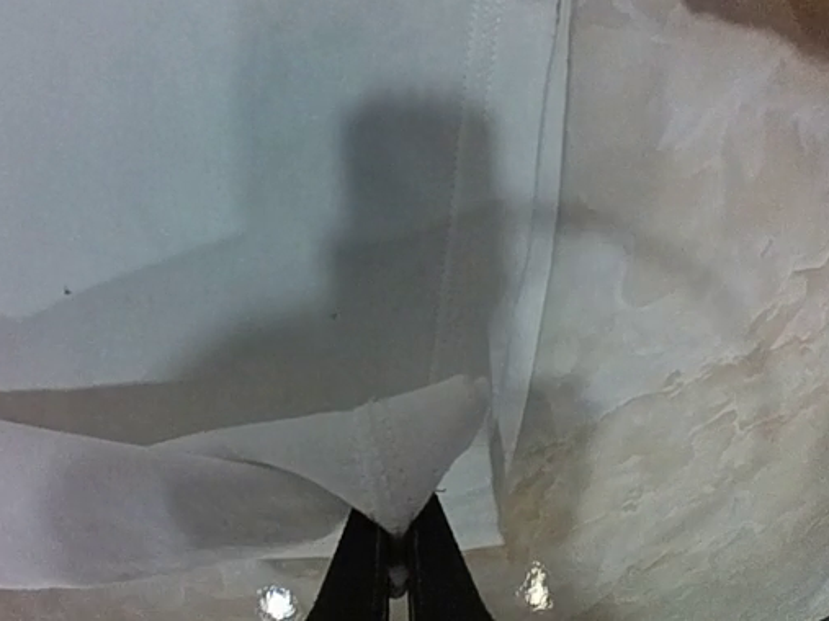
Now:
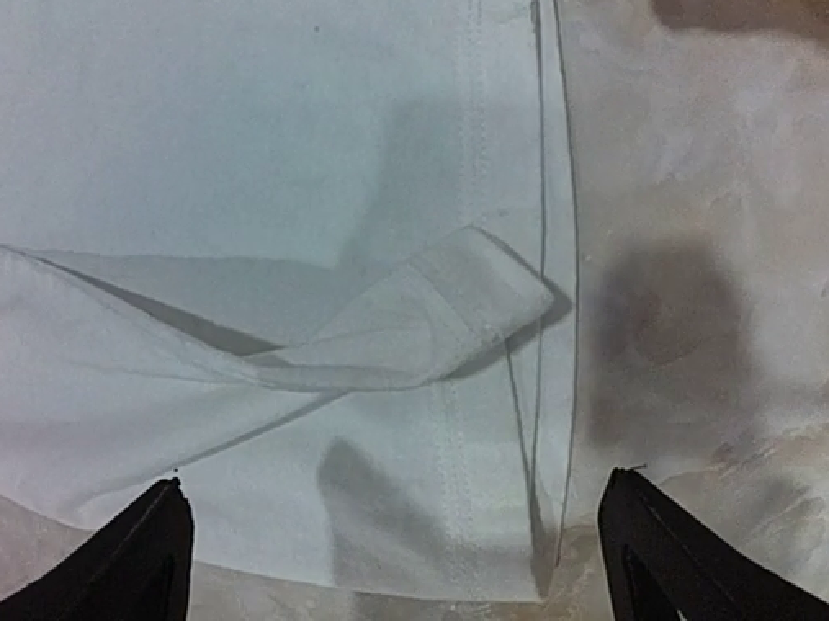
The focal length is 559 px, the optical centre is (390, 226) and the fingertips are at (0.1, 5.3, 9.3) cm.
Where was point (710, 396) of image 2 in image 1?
[670, 332]
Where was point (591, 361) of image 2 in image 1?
[582, 302]
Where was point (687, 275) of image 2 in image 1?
[668, 231]
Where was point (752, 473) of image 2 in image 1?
[692, 392]
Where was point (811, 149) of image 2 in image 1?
[775, 136]
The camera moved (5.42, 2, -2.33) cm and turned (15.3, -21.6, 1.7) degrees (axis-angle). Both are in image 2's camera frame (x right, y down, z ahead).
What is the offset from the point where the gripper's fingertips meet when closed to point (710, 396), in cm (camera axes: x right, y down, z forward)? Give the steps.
In image 1: (670, 332)
Lens distortion: noticeable, but triangulation still works here
With the camera's turn undone = (670, 332) rotated by (-15.3, 21.6, -1.7) degrees = (1087, 559)
Disparity in x = 1087 - 710 = 377 px
Pixels from centre = 1087 - 390 = 697 px
Depth = (focal length * move right - pixels from centre * move ahead) / disparity = (559 * 5.42 - 697 * (-2.33)) / 377 = (3029.78 - (-1624.01)) / 377 = 4653.79 / 377 = 12.3 cm
Right of the camera: about 8.2 cm
Down from the camera: about 4.4 cm
From the fingertips = (right, down, depth) - fingertips = (8.2, 4.4, 12.3) - (0.1, 5.3, 9.3) = (8.1, -0.9, 3.0) cm
Between the fingers? no
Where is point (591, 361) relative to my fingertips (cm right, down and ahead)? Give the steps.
In image 1: (582, 302)
Lens distortion: small
With the camera's turn undone = (582, 302) rotated by (-15.3, 21.6, -1.7) degrees = (910, 497)
Disparity in x = 910 - 591 = 319 px
Pixels from centre = 910 - 390 = 520 px
Depth = (focal length * move right - pixels from centre * move ahead) / disparity = (559 * 5.42 - 520 * (-2.33)) / 319 = (3029.78 - (-1211.6)) / 319 = 4241.38 / 319 = 13.3 cm
Right of the camera: about 5.1 cm
Down from the camera: about 3.4 cm
From the fingertips = (right, down, depth) - fingertips = (5.1, 3.4, 13.3) - (0.1, 5.3, 9.3) = (5.0, -1.9, 4.0) cm
Between the fingers? no
